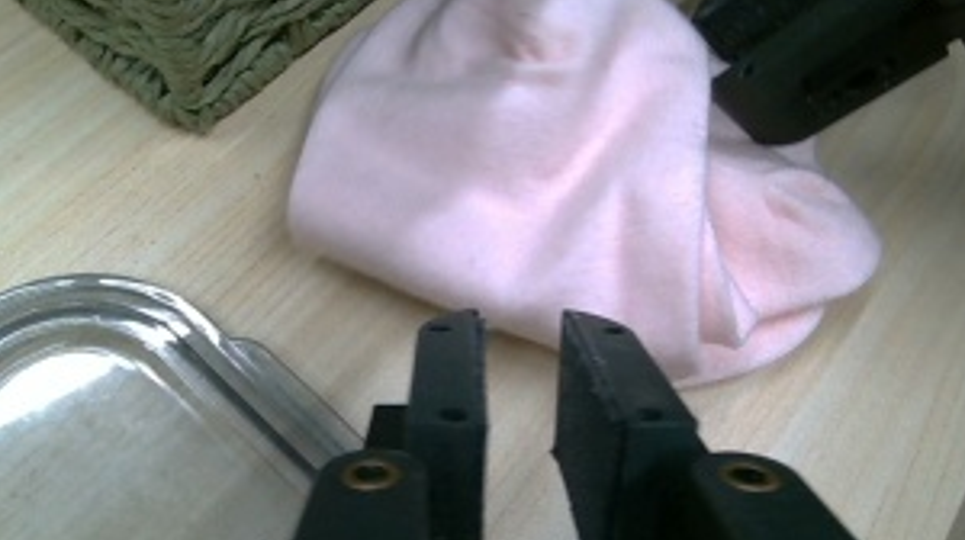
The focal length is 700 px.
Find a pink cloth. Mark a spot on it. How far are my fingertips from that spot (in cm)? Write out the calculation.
Where the fingertips would meet: at (535, 413), depth: about 11.2 cm
Pink cloth: at (525, 181), depth: about 13.0 cm
Ahead = object depth - fingertip depth = 13.0 - 11.2 = 1.8 cm
Right of the fingertips: about 0.0 cm
Down from the fingertips: about -4.2 cm
Distance = sqrt(ahead^2 + right^2 + down^2) = sqrt(1.8^2 + 0.0^2 + (-4.2)^2) = 4.6 cm
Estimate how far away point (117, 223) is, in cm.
13.9
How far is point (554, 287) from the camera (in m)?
0.126
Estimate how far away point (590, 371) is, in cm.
8.7
